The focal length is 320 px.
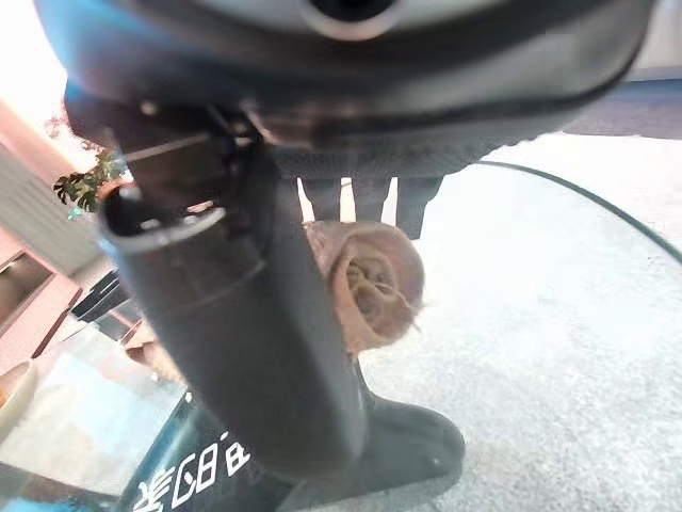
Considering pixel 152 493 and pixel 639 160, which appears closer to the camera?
pixel 152 493

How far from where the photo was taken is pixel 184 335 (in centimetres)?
6.5

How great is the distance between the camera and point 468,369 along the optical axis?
503mm

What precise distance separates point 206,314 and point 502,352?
0.53m

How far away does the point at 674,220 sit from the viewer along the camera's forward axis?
514mm

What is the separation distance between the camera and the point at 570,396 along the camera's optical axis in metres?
0.41

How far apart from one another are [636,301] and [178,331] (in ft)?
1.97

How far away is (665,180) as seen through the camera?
1.885 ft

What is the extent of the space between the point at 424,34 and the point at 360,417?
0.10 m

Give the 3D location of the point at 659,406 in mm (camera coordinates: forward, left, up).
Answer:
(357, -359, -158)

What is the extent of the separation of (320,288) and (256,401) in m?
0.03

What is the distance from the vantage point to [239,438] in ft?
0.27

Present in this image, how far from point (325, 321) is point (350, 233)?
0.113 feet

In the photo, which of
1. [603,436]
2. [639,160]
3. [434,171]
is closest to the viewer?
[434,171]

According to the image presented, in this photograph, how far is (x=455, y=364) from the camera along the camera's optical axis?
52.0cm

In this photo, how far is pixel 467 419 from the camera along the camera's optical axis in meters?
0.45

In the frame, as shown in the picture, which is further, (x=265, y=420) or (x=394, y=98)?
(x=265, y=420)

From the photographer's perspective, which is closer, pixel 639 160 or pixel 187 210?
pixel 187 210

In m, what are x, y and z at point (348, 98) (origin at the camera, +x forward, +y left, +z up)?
(0.056, -0.002, 0.029)

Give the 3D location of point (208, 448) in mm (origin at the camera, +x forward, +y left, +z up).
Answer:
(186, 74, -105)

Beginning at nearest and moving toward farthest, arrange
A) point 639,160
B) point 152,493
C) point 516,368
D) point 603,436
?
point 152,493 < point 603,436 < point 516,368 < point 639,160

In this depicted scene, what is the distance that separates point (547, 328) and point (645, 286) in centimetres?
14.5

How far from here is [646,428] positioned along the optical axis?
1.146 ft
